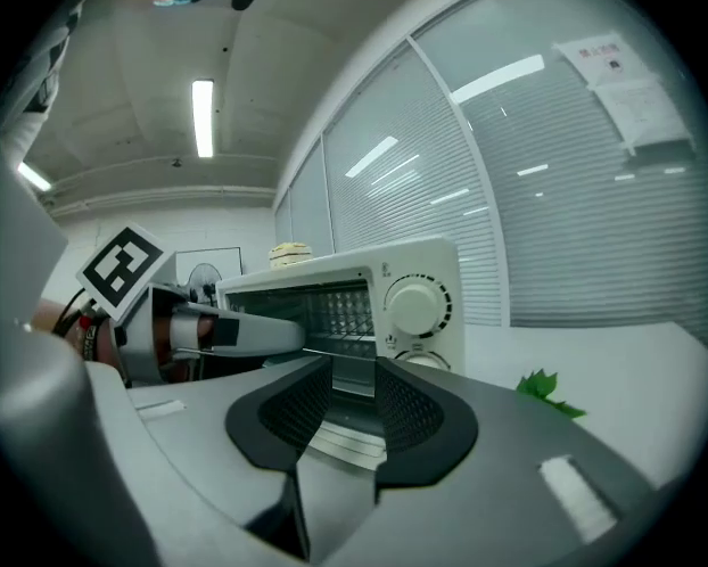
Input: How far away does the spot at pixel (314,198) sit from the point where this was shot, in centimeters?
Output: It's 152.2 cm away.
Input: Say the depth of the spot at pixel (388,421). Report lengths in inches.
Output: The spot at pixel (388,421) sits about 3.6 in away.
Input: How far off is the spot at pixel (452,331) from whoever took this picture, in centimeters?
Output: 12.2 cm.
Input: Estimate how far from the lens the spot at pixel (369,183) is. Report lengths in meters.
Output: Somewhere near 0.918 m.
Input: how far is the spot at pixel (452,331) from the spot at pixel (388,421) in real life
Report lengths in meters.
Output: ~0.079 m
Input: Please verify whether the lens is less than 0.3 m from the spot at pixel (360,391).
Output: yes
